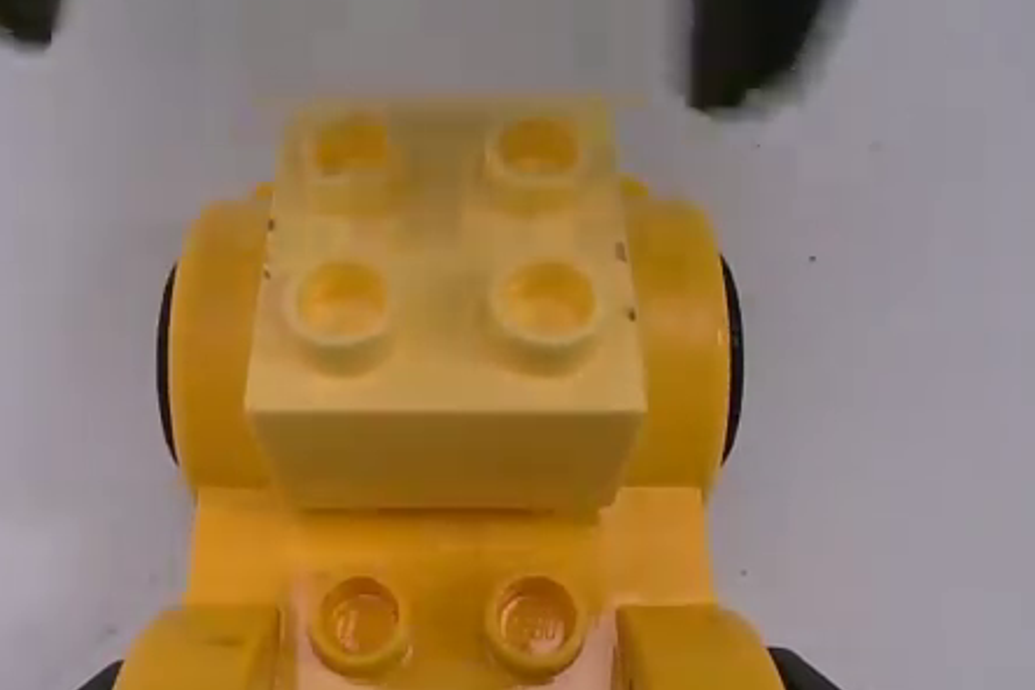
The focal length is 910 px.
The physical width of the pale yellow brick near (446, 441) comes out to 3.1 cm.
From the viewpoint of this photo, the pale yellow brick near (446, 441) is 7.5 cm away.
